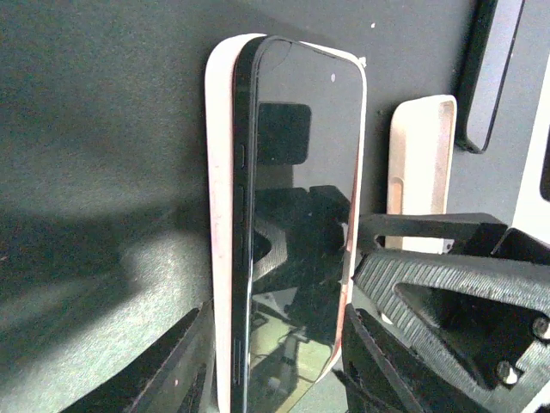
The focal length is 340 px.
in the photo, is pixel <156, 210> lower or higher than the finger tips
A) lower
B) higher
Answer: B
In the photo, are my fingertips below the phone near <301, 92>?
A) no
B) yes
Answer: B
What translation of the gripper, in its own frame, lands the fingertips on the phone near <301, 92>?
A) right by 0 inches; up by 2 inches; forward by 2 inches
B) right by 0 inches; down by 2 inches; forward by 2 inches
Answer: A
